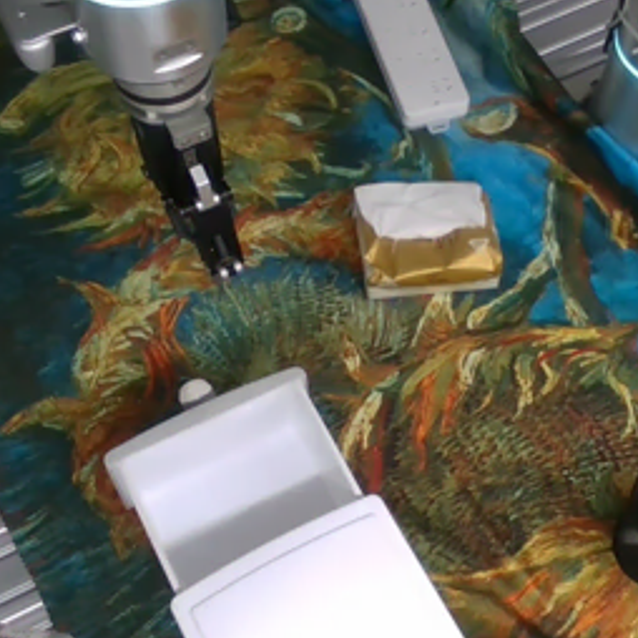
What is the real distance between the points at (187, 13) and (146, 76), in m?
0.054
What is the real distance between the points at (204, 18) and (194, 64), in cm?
3.3
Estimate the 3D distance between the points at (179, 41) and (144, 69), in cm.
3.1
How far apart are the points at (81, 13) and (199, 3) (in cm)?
7.1
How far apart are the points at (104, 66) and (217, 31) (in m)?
0.075
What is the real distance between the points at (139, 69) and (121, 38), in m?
0.028
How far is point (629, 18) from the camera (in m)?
1.060
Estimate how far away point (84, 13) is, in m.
0.700
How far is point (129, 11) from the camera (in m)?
0.685
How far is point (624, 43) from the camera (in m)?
1.084
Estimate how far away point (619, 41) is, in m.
1.095
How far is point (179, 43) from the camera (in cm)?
71.9
